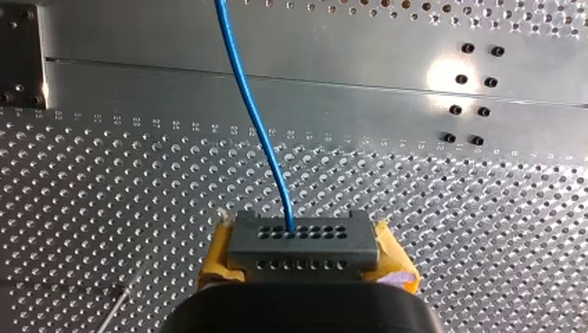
As far as I can tell, the point at (x=347, y=215) is 18.5 inches from the camera.
The range from the camera to the point at (x=265, y=204) is 18.2 inches.
The point at (x=272, y=118) lies at roughly 17.1 inches from the camera.
As far as I can tell, the point at (x=146, y=203) is 18.1 inches from the camera.
The direct distance between the point at (x=219, y=149) and the point at (x=347, y=215) works out to 6.3 inches.
As far as I can tell, the point at (x=219, y=149) is 17.4 inches from the camera.
